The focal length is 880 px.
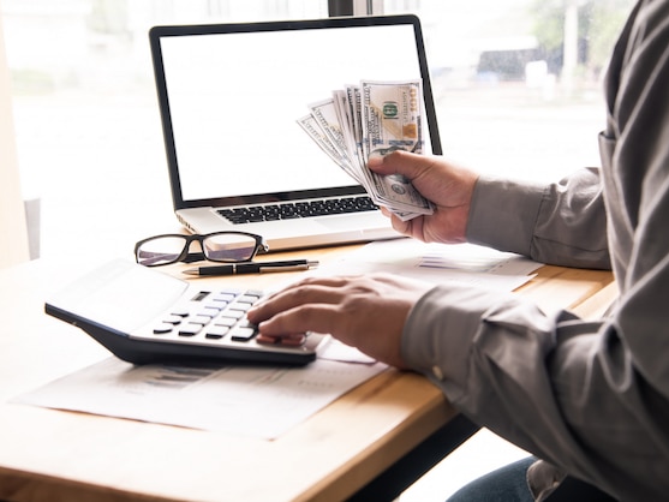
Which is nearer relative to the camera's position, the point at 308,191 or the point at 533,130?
the point at 308,191

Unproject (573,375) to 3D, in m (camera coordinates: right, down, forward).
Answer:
(0.20, 0.10, 0.72)

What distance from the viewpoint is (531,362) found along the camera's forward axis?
2.39 feet

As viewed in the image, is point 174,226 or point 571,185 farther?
point 174,226

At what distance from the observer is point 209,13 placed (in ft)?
8.80

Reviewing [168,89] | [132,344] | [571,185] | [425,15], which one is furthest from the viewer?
[425,15]

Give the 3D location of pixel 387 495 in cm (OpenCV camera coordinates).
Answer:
(4, 21, 74)

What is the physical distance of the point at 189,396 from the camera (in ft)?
2.48

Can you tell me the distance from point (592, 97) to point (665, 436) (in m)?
1.68

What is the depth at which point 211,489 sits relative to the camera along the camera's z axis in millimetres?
593

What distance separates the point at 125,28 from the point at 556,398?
2.57m

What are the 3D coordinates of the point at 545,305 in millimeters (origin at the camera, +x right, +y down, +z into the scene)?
(241, 62, 1000)

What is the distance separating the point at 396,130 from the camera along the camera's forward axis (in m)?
1.27

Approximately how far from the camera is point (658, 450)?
2.22 feet

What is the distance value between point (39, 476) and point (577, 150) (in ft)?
6.28

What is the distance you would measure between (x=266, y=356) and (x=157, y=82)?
0.77 meters

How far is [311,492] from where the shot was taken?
0.59m

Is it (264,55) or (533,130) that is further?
(533,130)

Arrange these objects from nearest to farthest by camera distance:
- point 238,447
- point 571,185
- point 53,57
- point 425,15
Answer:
point 238,447, point 571,185, point 425,15, point 53,57

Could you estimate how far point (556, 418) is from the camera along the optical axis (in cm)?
71

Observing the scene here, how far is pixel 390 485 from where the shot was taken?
0.74 metres

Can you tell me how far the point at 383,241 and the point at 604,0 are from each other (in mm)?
1101

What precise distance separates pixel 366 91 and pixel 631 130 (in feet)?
2.02
